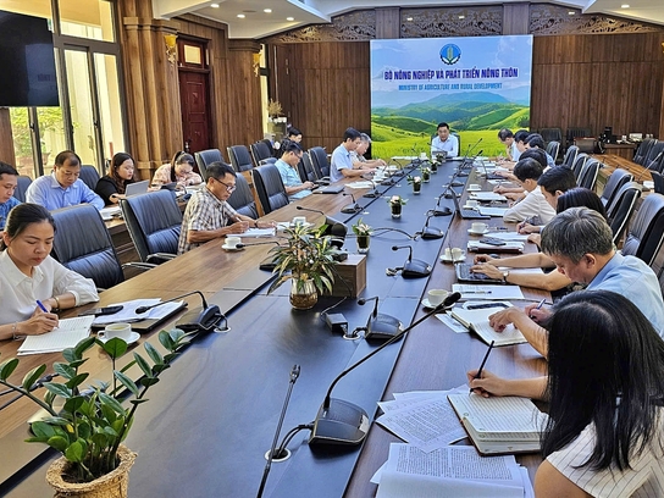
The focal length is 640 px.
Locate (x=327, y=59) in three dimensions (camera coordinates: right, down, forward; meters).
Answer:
(-0.08, -3.55, 12.02)

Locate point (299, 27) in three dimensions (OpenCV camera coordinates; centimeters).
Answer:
(-54, -374, 1087)

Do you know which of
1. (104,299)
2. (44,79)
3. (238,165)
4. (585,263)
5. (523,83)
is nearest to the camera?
(585,263)

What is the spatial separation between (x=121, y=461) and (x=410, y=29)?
11.0 metres

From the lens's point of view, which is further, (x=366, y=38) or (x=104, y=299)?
(x=366, y=38)

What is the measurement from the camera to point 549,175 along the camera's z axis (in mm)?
3488

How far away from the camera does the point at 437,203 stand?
4754 mm

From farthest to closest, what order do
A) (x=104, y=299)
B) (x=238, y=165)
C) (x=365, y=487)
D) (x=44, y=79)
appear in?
(x=238, y=165) > (x=44, y=79) > (x=104, y=299) > (x=365, y=487)

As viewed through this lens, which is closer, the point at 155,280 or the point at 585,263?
the point at 585,263

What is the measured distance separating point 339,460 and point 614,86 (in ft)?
37.4

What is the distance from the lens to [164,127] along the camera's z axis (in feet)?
26.4

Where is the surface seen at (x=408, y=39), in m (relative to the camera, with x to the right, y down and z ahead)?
(1.31, -3.59, 11.01)

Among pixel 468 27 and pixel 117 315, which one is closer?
pixel 117 315

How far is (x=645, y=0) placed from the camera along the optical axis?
862cm

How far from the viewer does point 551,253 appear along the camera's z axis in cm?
200

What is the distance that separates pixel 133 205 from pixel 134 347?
1607mm

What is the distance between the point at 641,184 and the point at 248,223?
3.68 m

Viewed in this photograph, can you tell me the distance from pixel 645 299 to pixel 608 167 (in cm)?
666

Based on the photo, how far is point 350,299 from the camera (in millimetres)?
2431

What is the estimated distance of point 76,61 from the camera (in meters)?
6.98

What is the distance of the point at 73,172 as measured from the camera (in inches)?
184

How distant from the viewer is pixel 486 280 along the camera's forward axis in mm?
2633

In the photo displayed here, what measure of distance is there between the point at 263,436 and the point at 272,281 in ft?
4.36
